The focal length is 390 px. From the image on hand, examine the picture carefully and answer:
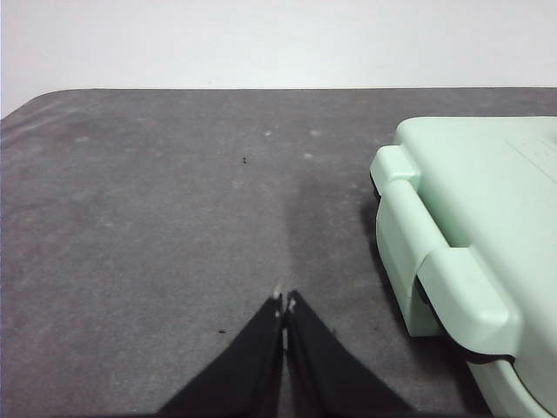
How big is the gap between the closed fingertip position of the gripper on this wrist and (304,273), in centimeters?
18.0

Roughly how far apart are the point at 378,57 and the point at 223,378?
69.0 centimetres

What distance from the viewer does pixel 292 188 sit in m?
0.408

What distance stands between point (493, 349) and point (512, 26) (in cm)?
67.4

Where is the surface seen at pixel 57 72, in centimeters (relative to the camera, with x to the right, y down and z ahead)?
(-37.7, -22.7, 65.9)

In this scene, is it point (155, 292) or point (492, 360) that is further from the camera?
point (155, 292)

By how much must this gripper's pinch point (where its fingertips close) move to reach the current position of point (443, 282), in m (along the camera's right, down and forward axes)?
(0.076, 0.006, 0.069)

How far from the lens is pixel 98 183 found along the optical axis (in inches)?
16.19

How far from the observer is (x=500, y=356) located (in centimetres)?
17.5

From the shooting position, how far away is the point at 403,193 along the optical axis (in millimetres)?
261

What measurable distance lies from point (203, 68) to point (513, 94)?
0.526 m

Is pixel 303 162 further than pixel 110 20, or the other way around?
pixel 110 20

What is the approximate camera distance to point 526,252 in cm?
18.9

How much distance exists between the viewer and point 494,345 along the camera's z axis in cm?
17.3

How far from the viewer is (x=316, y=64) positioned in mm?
678

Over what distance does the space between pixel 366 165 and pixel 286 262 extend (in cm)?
19.2

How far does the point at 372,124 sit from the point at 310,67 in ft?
0.625

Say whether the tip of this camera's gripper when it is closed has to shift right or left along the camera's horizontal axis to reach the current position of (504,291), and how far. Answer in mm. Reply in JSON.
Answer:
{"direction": "right", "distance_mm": 97}

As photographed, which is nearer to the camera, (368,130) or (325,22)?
(368,130)

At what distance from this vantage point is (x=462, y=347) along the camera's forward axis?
0.180 m

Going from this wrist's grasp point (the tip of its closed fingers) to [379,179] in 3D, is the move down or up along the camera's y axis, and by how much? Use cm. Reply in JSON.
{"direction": "up", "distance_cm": 5.2}

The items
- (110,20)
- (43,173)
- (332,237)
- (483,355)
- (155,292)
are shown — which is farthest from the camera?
(110,20)

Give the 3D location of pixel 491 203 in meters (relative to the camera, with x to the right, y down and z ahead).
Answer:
(0.116, -0.003, 0.224)

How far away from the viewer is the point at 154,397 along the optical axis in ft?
0.717

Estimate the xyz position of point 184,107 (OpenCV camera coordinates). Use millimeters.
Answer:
(-154, -157, 610)

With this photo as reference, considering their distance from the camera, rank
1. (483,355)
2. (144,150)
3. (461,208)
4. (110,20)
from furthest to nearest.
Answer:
(110,20)
(144,150)
(461,208)
(483,355)
